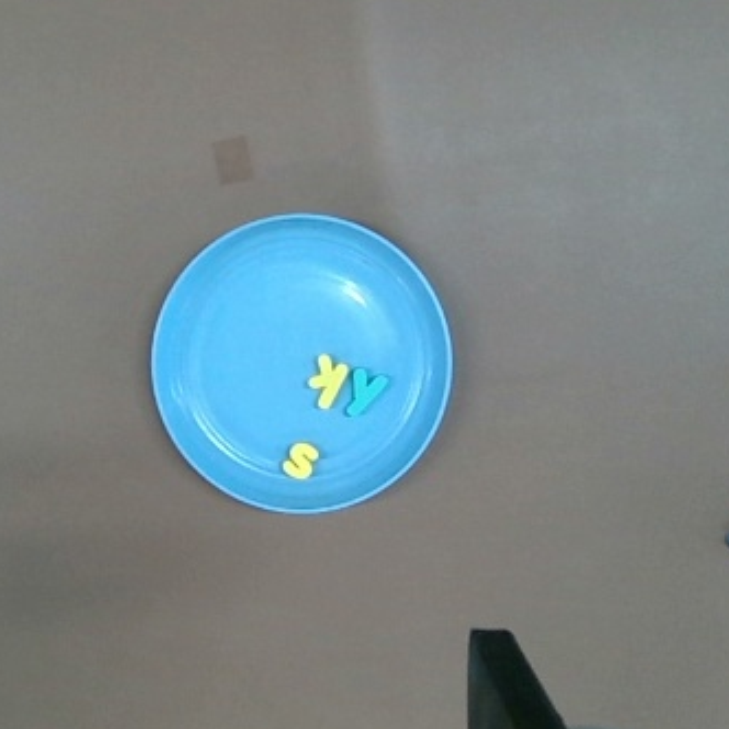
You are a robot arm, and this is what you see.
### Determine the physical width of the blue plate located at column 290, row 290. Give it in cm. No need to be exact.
roughly 20 centimeters

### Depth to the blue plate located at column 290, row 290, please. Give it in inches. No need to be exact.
roughly 23 inches

